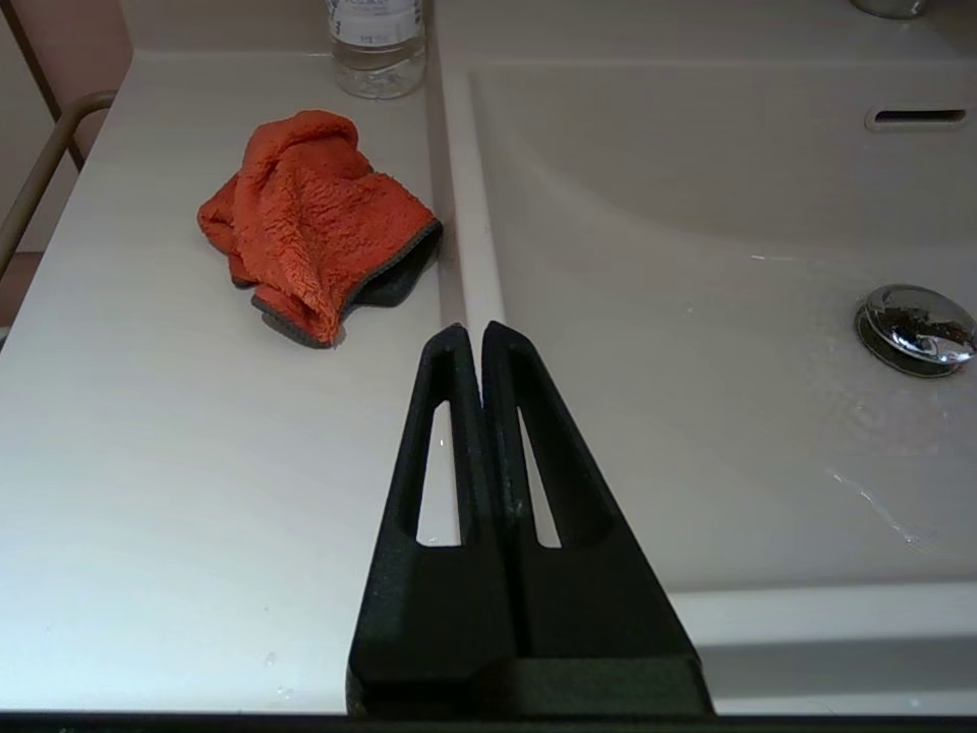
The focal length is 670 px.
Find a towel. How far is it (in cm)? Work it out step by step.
Location: (321, 224)
Edges: (244, 150), (384, 307)
Span in pixels = √((384 - 244)² + (307 - 150)²) = 210 px
Actual span ≈ 10.2 cm
Depth = focal length · actual span / span in pixels = 670 · 10.2 / 210 = 32.5 cm
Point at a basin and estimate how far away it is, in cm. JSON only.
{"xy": [681, 304], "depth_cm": 42.5}
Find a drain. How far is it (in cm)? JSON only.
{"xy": [919, 328], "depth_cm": 41.3}
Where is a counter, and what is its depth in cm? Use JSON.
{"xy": [171, 458], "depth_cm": 29.2}
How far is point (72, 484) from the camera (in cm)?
28.3
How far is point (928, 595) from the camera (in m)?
0.201
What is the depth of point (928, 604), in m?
0.200
